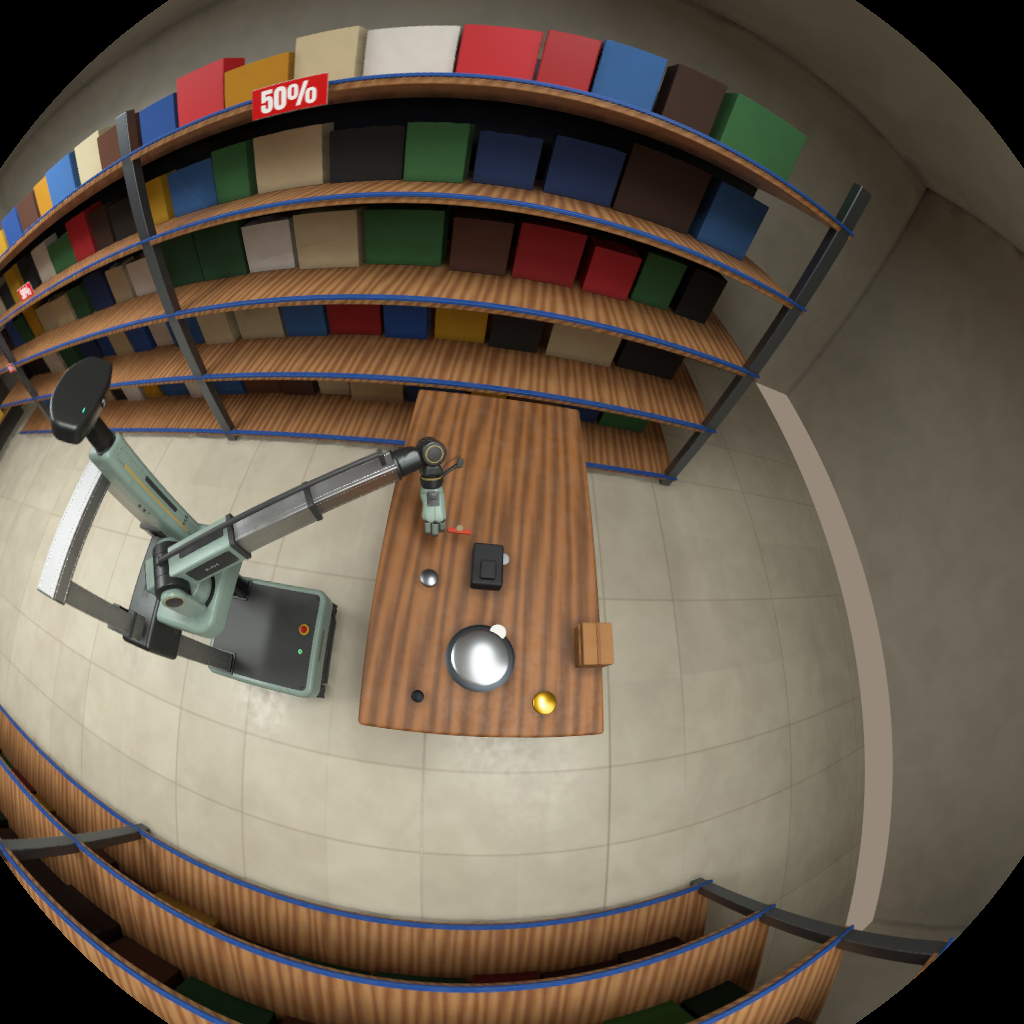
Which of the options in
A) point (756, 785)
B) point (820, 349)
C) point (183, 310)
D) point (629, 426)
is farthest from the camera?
point (820, 349)

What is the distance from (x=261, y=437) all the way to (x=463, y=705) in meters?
2.23

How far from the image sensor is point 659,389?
2.05 m

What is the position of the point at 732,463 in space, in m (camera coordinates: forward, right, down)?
(2.730, 1.854, -0.408)

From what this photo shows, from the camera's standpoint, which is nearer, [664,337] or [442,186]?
[442,186]

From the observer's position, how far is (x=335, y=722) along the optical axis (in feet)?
4.59

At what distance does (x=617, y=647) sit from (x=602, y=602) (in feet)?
0.86

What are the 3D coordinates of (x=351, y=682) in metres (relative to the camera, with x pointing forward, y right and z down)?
(1.513, -0.756, 0.803)

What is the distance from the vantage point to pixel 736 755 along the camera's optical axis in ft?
5.10

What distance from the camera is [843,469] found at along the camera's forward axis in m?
2.82

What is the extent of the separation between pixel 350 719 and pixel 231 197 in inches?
103.73

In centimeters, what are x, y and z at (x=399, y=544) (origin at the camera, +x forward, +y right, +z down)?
(109.0, -34.1, 9.9)

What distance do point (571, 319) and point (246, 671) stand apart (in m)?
2.04

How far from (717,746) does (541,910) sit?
4.249 ft

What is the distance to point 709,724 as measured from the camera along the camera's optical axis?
1645 mm

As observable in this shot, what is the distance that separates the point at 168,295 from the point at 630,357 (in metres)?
2.61

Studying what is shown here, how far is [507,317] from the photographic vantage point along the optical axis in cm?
179.0

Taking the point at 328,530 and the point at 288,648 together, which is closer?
the point at 288,648

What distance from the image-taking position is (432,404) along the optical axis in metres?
1.40

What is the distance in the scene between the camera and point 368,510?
1980 millimetres

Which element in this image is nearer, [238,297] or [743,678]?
[238,297]

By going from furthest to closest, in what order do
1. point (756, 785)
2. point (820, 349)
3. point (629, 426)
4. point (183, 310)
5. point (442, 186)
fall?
point (820, 349), point (629, 426), point (756, 785), point (183, 310), point (442, 186)

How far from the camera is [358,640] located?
1.62 m
